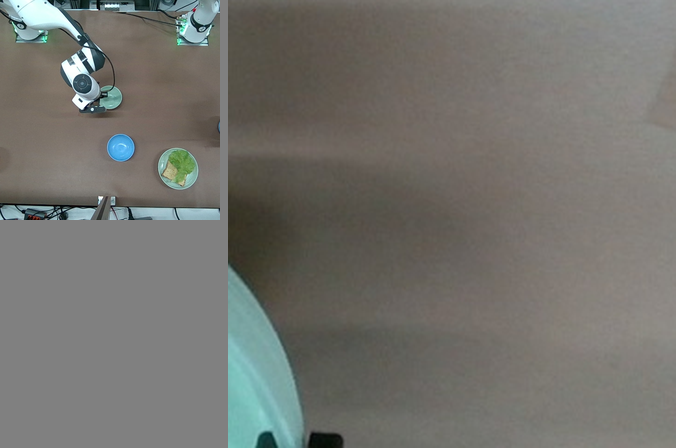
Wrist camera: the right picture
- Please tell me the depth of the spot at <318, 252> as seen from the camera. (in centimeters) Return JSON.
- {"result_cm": 19.3}
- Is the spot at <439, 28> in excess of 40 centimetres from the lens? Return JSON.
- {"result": false}
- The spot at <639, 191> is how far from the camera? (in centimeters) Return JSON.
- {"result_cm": 19.2}
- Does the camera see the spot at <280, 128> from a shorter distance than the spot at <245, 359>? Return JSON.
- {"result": false}
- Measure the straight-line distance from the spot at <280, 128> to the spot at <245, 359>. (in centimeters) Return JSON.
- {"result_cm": 7.0}
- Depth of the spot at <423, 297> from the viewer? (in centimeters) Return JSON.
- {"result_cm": 20.0}
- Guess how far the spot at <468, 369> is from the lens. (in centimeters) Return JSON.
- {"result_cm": 20.9}
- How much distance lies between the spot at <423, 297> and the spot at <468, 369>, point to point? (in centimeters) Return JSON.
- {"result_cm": 2.7}
